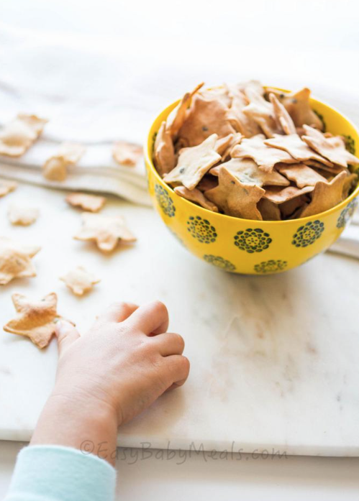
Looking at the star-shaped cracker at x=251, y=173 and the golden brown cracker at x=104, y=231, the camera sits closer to the star-shaped cracker.
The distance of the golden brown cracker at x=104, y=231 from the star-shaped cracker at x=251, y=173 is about 12.1 centimeters.
